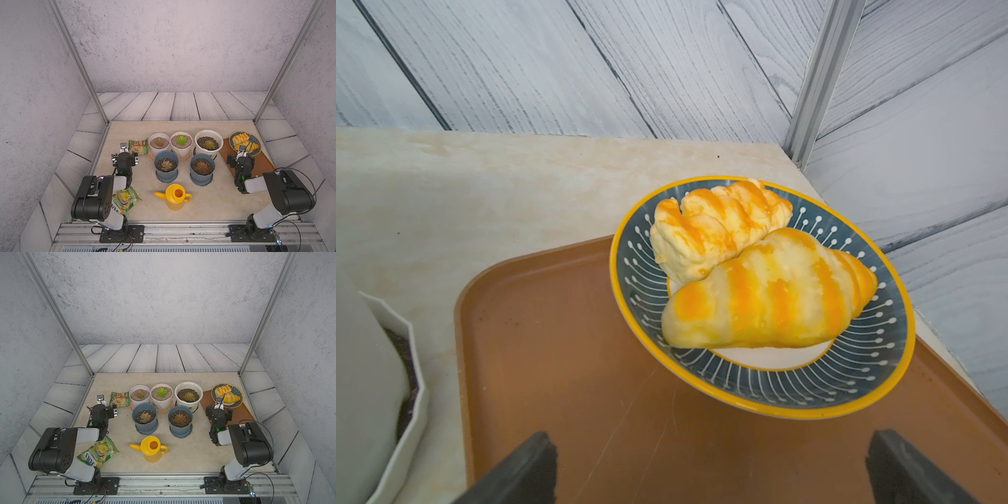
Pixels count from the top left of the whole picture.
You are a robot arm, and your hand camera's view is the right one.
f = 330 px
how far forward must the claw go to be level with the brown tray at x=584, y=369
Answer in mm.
Roughly 72 mm.
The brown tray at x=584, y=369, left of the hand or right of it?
Left!
